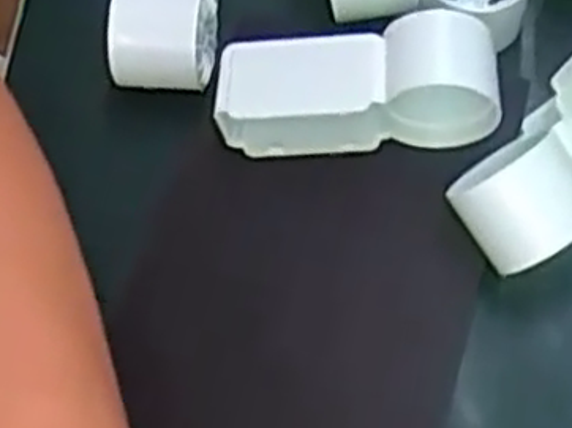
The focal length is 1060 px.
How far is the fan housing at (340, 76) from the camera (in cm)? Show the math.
Endpoints: (215, 91), (497, 75)
Actual size ≈ 9.7 cm
Size in the image = sqrt((497 - 215)^2 + (91 - 75)^2) = 282 px
Distance from the camera = focal length * actual size / size in the image = 1060 * 9.7 / 282 = 36.5 cm
